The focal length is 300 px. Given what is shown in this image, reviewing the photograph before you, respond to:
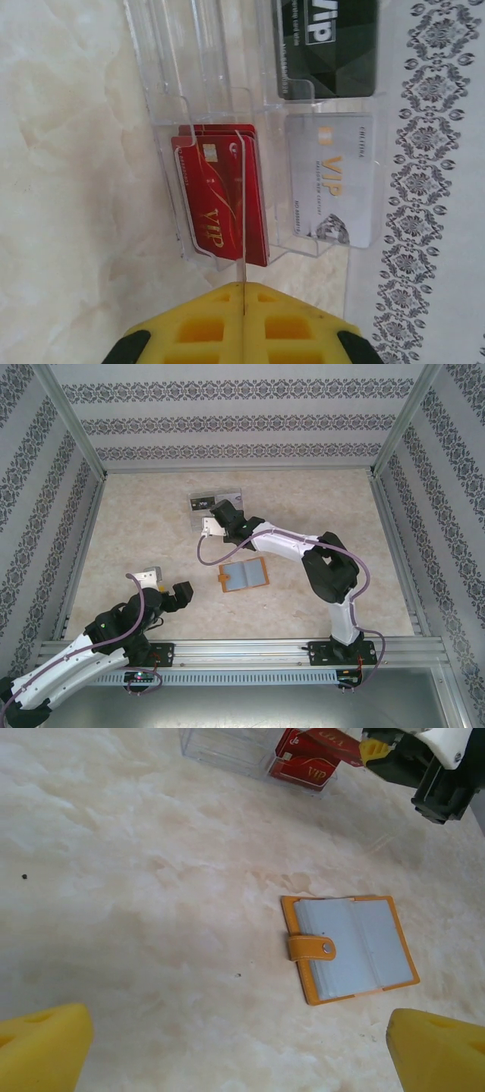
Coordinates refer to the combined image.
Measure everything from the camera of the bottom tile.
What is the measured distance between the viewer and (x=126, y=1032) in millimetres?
184

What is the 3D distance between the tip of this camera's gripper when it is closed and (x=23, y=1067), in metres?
0.056

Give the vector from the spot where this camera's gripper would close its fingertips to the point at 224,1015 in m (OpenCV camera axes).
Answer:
(-0.010, 0.041, 0.125)

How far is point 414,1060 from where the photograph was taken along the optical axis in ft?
0.266

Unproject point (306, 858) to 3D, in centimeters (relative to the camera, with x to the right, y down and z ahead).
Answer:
(7.8, -6.0, 33.5)

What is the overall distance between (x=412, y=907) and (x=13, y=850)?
440mm

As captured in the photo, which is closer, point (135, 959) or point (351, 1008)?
point (135, 959)

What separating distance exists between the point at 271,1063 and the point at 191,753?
0.302 meters

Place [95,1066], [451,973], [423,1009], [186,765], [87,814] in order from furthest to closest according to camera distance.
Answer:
[451,973] → [423,1009] → [186,765] → [87,814] → [95,1066]

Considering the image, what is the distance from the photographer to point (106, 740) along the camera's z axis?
26.4 cm

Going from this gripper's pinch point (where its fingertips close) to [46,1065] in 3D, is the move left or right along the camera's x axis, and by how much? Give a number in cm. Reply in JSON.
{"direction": "left", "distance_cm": 4.9}

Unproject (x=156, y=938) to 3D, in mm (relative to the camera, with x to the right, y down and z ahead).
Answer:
(-59, 19, 217)

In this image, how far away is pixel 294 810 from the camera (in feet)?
1.180

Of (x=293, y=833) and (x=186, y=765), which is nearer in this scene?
(x=186, y=765)

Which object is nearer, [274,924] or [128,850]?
[128,850]

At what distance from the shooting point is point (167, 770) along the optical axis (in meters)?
0.286

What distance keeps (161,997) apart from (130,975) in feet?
0.085

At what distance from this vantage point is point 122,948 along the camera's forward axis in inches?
7.97

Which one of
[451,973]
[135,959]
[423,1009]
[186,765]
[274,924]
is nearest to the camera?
[135,959]

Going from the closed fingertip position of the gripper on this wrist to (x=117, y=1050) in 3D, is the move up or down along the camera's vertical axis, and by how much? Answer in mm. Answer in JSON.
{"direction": "down", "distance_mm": 49}

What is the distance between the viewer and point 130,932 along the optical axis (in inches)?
8.25

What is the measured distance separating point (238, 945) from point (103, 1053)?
0.123 m

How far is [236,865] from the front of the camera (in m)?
0.281

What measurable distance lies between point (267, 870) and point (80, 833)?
167 mm

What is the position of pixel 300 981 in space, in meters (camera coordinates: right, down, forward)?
(0.055, 0.061, 0.263)

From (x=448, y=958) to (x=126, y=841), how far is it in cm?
42.2

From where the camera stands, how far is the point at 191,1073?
193 millimetres
